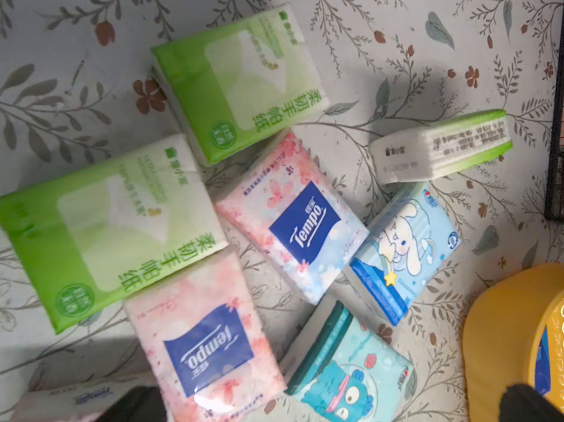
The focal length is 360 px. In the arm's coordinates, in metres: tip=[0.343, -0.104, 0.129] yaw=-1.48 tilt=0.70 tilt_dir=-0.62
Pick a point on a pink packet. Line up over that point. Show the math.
Pink packet: at (192, 314)
Going straight down, the gripper lands at: (238, 322)
Gap right in the picture ≈ -0.020 m
Gap up in the picture ≈ 0.006 m
Picture right, in the arm's axes = (cos(yaw), sin(yaw)) = (cos(-1.48), sin(-1.48)) = (0.091, -0.996)
Picture up, in the arm's axes = (-sin(yaw), cos(yaw)) = (0.996, 0.091)
Move = gap right × picture right + gap up × picture up = -0.020 × (0.091, -0.996) + 0.006 × (0.996, 0.091) = (0.004, 0.020) m
Goal = tip + move = (0.343, -0.104) + (0.004, 0.020) = (0.347, -0.084) m
Distance to move = √(0.004² + 0.020²) = 0.02040 m
Already lined up (within 0.02 m)? 0.02040 ≥ 0.02, so no
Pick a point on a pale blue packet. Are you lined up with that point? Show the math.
Pale blue packet: at (413, 239)
Going straight down, the gripper lands at: (238, 322)
Gap right in the picture ≈ 0.109 m
Gap up in the picture ≈ 0.034 m
Picture right, in the arm's axes = (cos(yaw), sin(yaw)) = (cos(-1.48), sin(-1.48)) = (0.091, -0.996)
Picture up, in the arm's axes = (-sin(yaw), cos(yaw)) = (0.996, 0.091)
Move = gap right × picture right + gap up × picture up = 0.109 × (0.091, -0.996) + 0.034 × (0.996, 0.091) = (0.044, -0.105) m
Goal = tip + move = (0.343, -0.104) + (0.044, -0.105) = (0.387, -0.209) m
Distance to move = √(0.044² + (-0.105)²) = 0.114 m
Lined up (within 0.02 m)? 0.114 ≥ 0.02, so no
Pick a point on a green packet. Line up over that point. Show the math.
Green packet: at (107, 228)
Going straight down, the gripper lands at: (238, 322)
Gap right in the picture ≈ -0.053 m
Gap up in the picture ≈ 0.042 m
Picture right, in the arm's axes = (cos(yaw), sin(yaw)) = (cos(-1.48), sin(-1.48)) = (0.091, -0.996)
Picture up, in the arm's axes = (-sin(yaw), cos(yaw)) = (0.996, 0.091)
Move = gap right × picture right + gap up × picture up = -0.053 × (0.091, -0.996) + 0.042 × (0.996, 0.091) = (0.037, 0.057) m
Goal = tip + move = (0.343, -0.104) + (0.037, 0.057) = (0.380, -0.047) m
Distance to move = √(0.037² + 0.057²) = 0.068 m
Already lined up (within 0.02 m)? 0.068 ≥ 0.02, so no
